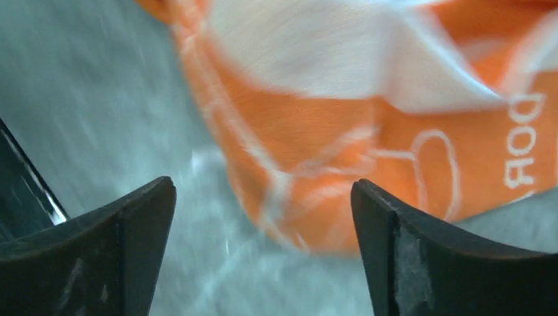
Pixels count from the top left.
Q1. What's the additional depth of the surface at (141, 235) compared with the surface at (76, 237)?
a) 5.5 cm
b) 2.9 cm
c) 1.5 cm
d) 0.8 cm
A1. b

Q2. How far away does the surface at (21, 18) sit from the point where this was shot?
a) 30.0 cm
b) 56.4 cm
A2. a

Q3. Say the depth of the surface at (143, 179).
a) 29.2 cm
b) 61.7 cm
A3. a

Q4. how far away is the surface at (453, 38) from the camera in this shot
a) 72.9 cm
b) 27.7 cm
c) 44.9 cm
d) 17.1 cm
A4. b

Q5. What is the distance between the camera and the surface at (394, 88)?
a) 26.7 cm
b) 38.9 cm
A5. a

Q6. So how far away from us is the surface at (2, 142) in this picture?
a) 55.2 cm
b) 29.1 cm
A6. b

